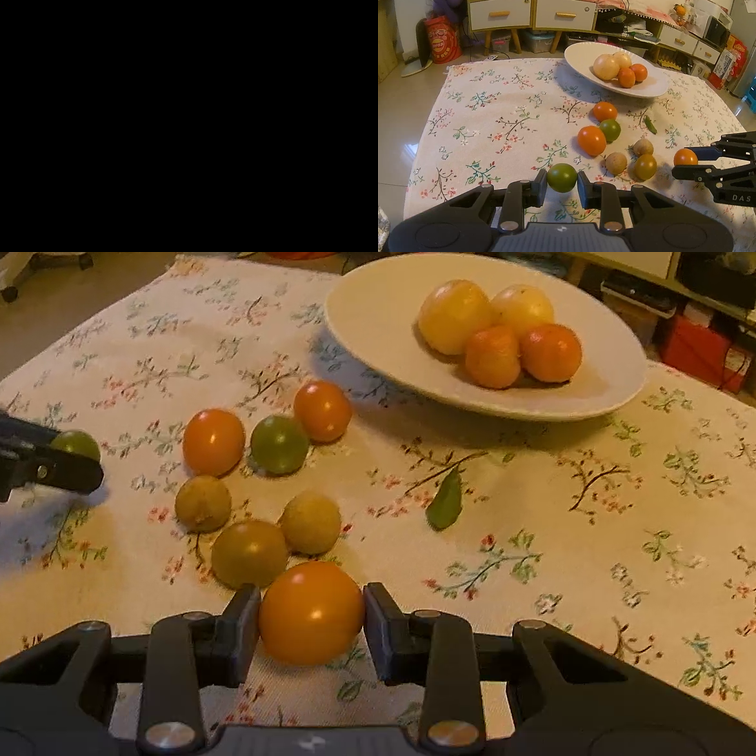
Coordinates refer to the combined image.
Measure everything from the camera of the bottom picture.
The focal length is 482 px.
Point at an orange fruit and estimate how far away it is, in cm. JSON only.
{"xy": [312, 613], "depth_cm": 12.9}
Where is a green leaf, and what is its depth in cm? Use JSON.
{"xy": [445, 504], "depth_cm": 22.1}
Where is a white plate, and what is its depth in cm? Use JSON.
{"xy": [380, 303], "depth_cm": 31.4}
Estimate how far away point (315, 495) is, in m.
0.206
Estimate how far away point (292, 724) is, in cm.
15.8
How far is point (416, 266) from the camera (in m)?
0.338
